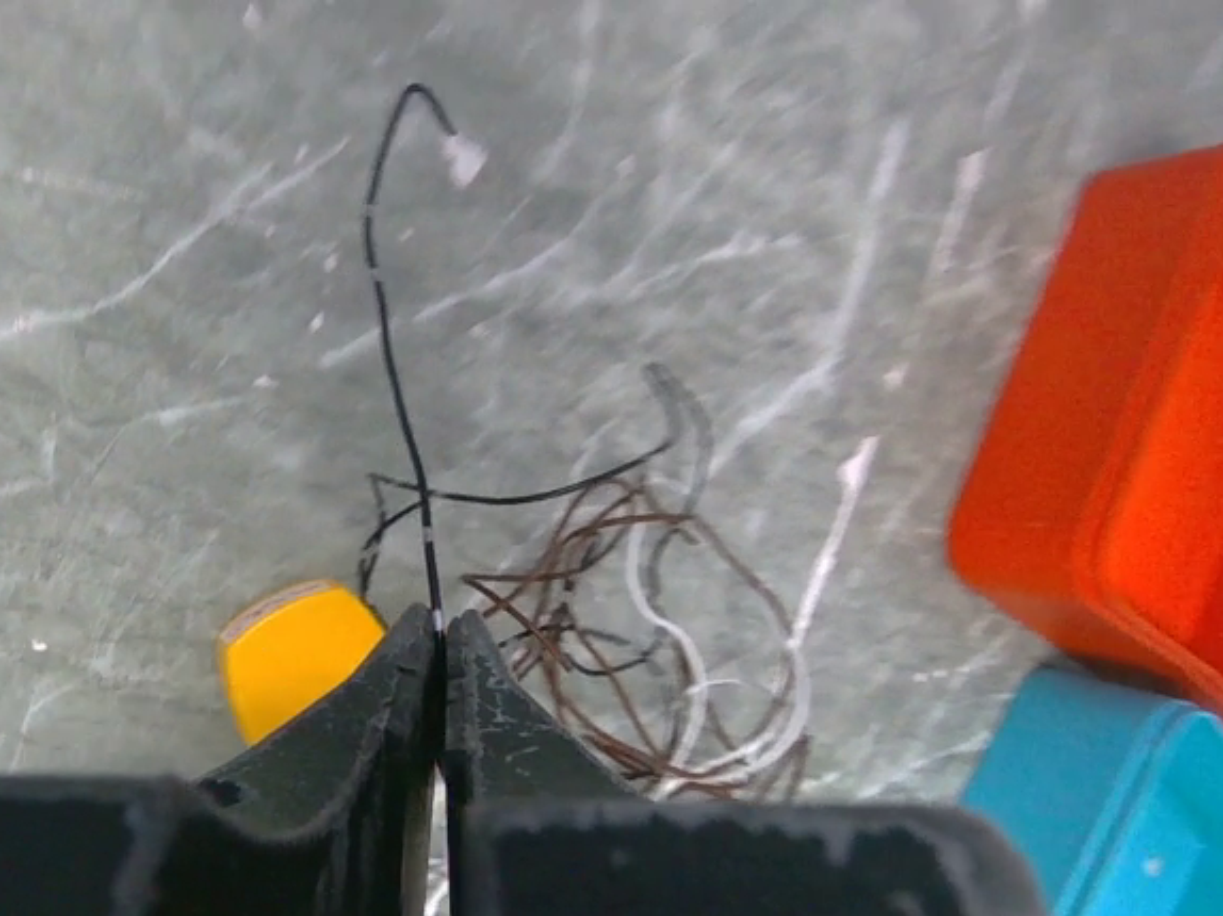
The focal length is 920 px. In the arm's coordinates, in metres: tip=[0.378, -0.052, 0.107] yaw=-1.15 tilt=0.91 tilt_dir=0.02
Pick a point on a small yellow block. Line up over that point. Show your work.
Small yellow block: pixel (299, 640)
Spot straight below the gripper: (281, 553)
Gap right in the image ≈ -0.001 m
Gap up in the image ≈ -0.019 m
Image right, in the arm's axes = (cos(yaw), sin(yaw)) = (cos(-1.15), sin(-1.15)) = (0.408, -0.913)
Image up, in the arm's axes = (-sin(yaw), cos(yaw)) = (0.913, 0.408)
Move = gap right × image right + gap up × image up = -0.001 × (0.408, -0.913) + (-0.019) × (0.913, 0.408) = (-0.018, -0.007) m
Goal = tip + move = (0.378, -0.052) + (-0.018, -0.007) = (0.360, -0.059) m
Length of the move = √((-0.018)² + (-0.007)²) = 0.019 m
Lined up to begin with (within 0.02 m)? 0.019 < 0.02, so yes
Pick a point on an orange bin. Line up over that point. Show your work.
Orange bin: pixel (1170, 516)
Spot straight below the gripper: (281, 553)
Gap right in the image ≈ 0.403 m
Gap up in the image ≈ 0.000 m
Image right, in the arm's axes = (cos(yaw), sin(yaw)) = (cos(-1.15), sin(-1.15)) = (0.408, -0.913)
Image up, in the arm's axes = (-sin(yaw), cos(yaw)) = (0.913, 0.408)
Move = gap right × image right + gap up × image up = 0.403 × (0.408, -0.913) + 0.000 × (0.913, 0.408) = (0.164, -0.368) m
Goal = tip + move = (0.378, -0.052) + (0.164, -0.368) = (0.542, -0.420) m
Length of the move = √(0.164² + (-0.368)²) = 0.403 m
Lined up to begin with (within 0.02 m)? 0.403 ≥ 0.02, so no
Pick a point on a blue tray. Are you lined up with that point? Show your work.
Blue tray: pixel (1119, 787)
Spot straight below the gripper: (281, 553)
Gap right in the image ≈ 0.293 m
Gap up in the image ≈ -0.093 m
Image right, in the arm's axes = (cos(yaw), sin(yaw)) = (cos(-1.15), sin(-1.15)) = (0.408, -0.913)
Image up, in the arm's axes = (-sin(yaw), cos(yaw)) = (0.913, 0.408)
Move = gap right × image right + gap up × image up = 0.293 × (0.408, -0.913) + (-0.093) × (0.913, 0.408) = (0.035, -0.305) m
Goal = tip + move = (0.378, -0.052) + (0.035, -0.305) = (0.413, -0.357) m
Length of the move = √(0.035² + (-0.305)²) = 0.307 m
Lined up (within 0.02 m)? 0.307 ≥ 0.02, so no
